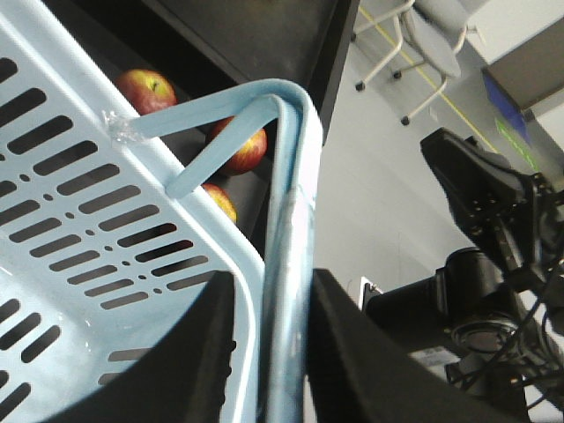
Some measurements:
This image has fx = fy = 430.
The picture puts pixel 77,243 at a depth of 28 cm.
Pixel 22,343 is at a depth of 29 cm.
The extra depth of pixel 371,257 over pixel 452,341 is 139 cm.
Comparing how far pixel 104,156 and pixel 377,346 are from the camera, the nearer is pixel 377,346.
